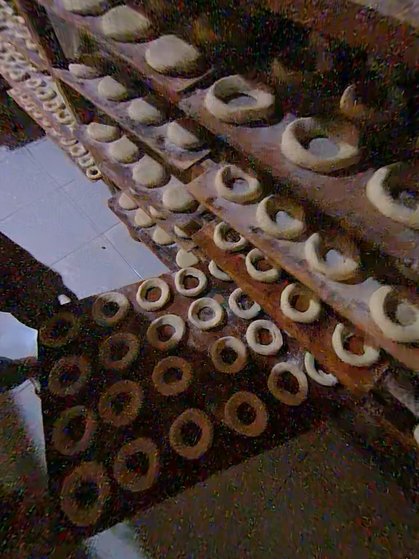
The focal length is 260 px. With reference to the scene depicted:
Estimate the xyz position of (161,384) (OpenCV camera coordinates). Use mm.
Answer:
(-98, 215, 536)

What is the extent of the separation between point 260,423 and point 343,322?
0.25m

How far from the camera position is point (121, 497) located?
15.48 inches

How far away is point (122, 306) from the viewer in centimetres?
60.2

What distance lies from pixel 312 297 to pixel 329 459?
272 mm

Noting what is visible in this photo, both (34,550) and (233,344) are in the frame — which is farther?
(233,344)

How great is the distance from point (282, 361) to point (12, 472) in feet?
1.62

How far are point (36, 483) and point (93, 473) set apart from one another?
3.03 inches

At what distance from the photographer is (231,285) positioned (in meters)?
0.64

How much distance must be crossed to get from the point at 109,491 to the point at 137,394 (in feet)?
0.51

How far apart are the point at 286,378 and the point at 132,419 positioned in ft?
1.03

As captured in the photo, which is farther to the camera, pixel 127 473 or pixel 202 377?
pixel 202 377

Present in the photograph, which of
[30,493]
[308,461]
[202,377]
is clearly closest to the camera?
[30,493]

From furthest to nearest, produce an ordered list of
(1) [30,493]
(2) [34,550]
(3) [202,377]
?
(3) [202,377] → (1) [30,493] → (2) [34,550]

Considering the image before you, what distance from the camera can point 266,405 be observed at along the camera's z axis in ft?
1.68

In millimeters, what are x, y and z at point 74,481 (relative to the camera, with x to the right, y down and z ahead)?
(-209, 312, 403)

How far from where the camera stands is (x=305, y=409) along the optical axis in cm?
50.0

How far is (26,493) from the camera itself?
0.38 metres

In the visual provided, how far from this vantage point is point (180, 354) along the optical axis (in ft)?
1.86

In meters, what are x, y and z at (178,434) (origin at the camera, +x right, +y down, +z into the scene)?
(-0.057, 0.286, 0.478)

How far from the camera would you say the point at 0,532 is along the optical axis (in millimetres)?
330

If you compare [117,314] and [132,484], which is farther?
[117,314]

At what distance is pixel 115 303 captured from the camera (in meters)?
0.60
